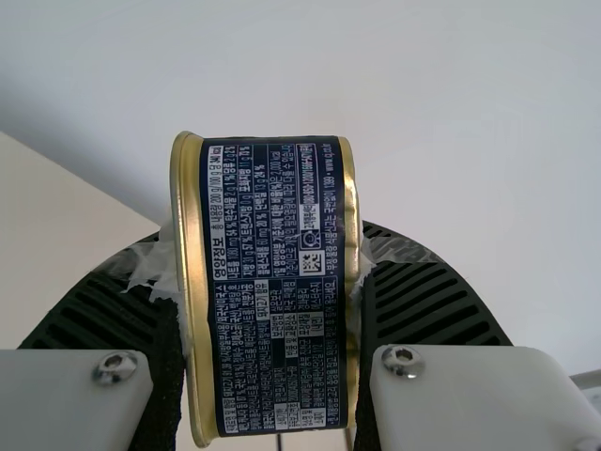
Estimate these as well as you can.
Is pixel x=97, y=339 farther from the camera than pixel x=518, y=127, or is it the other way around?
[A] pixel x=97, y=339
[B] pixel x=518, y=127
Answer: B
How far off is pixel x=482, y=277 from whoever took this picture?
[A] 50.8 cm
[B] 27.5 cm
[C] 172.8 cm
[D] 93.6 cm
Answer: D
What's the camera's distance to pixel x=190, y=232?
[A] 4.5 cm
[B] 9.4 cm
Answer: B
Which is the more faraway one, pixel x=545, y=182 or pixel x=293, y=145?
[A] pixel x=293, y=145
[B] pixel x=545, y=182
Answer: B
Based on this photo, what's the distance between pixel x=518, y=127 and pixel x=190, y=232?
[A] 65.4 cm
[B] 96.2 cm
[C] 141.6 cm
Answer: A
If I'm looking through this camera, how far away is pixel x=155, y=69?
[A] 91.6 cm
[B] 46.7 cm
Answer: B
